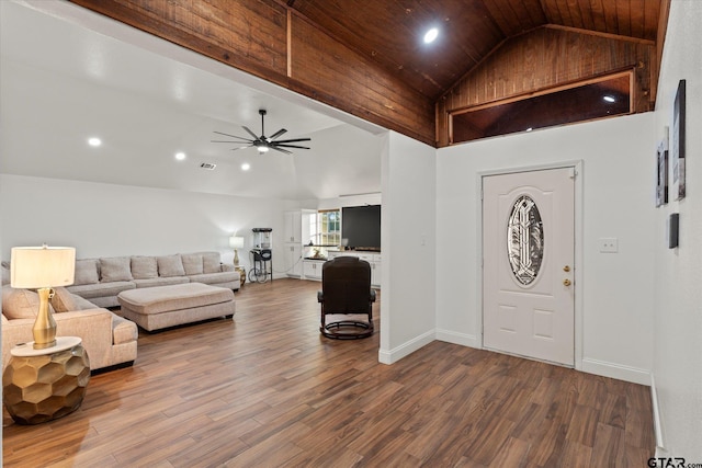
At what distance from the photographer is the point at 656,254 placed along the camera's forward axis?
276cm

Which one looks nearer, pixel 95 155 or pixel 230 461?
pixel 230 461

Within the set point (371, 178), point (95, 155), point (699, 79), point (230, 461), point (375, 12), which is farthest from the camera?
point (371, 178)

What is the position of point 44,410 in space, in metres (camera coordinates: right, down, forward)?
(-2.30, 1.32, 2.53)

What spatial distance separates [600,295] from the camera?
329cm

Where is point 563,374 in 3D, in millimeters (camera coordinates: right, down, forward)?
(2096, 1386, 3336)

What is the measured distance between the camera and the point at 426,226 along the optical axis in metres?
4.20

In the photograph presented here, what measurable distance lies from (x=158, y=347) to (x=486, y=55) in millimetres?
5361

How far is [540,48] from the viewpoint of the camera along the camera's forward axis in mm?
3652

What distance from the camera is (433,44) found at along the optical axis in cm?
346

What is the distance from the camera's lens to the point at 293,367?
3.56 m

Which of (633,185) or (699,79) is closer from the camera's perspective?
(699,79)

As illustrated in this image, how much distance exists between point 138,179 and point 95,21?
6.47 metres

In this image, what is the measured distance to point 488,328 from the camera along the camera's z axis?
4004mm

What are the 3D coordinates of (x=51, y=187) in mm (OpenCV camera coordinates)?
(-5727, -879, 6449)

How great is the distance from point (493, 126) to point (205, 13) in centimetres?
351

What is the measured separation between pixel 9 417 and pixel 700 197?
429 centimetres

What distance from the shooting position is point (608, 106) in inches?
132

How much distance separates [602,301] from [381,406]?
2378 millimetres

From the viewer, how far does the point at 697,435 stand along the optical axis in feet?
3.32

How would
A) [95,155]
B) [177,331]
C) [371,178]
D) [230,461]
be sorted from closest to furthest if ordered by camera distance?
[230,461] → [177,331] → [95,155] → [371,178]

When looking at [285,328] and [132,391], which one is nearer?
[132,391]

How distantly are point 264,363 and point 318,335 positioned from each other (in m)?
1.06
